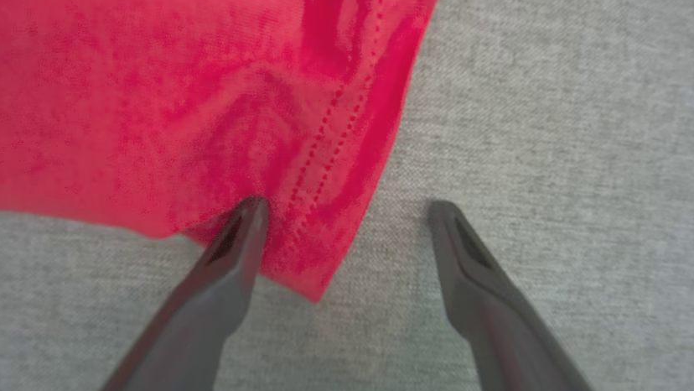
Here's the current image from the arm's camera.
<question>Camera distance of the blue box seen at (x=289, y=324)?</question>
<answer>I can't spot any blue box.</answer>
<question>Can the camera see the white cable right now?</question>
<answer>no</answer>
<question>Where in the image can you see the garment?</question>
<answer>(x=48, y=39)</answer>
